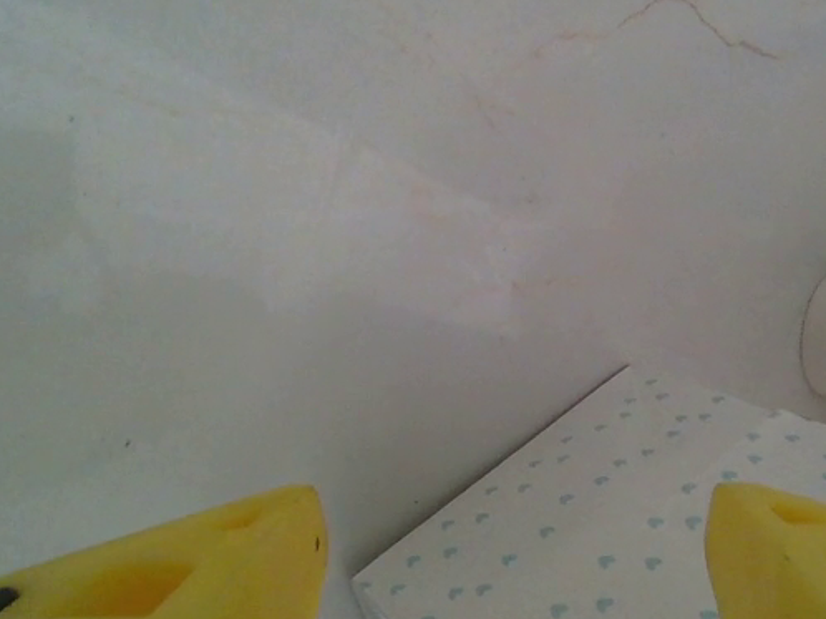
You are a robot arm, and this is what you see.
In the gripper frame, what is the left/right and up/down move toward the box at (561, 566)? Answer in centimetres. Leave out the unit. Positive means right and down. (1.0, 4.7)
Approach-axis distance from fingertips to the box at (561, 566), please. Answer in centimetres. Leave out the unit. 3.1
